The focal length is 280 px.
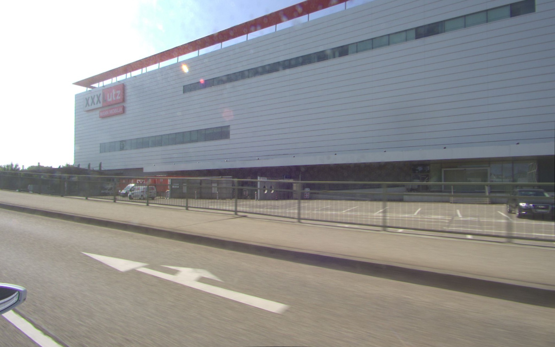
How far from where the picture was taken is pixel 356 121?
136ft

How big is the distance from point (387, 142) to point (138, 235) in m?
37.6

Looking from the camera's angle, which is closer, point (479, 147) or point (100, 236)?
point (100, 236)

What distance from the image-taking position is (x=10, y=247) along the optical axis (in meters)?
6.12

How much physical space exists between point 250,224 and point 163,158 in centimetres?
5989

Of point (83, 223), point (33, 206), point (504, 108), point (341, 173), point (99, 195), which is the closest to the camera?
point (83, 223)

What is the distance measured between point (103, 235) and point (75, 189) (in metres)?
10.4

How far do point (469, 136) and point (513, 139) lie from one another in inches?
165

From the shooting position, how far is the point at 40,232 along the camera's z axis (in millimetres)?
7758

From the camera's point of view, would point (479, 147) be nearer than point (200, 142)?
Yes

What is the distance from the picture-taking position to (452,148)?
35483 mm

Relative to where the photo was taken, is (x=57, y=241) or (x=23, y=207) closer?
(x=57, y=241)

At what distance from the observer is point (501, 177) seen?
33.4 metres

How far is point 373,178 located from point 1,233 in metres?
39.5

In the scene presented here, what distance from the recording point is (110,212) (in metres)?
10.2

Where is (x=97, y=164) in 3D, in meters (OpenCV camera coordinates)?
(-48.33, -3.78, 75.94)

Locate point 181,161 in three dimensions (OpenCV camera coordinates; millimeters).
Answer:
(-20251, -3496, 59751)

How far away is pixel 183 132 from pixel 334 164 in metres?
35.7

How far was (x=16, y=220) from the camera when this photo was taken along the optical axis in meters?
9.68

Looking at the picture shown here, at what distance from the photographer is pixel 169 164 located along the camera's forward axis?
6152 cm

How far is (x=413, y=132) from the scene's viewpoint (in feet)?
124

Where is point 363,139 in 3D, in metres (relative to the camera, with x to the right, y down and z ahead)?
(12.40, -5.44, 40.95)

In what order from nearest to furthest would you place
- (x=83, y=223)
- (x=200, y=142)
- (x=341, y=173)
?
(x=83, y=223) → (x=341, y=173) → (x=200, y=142)
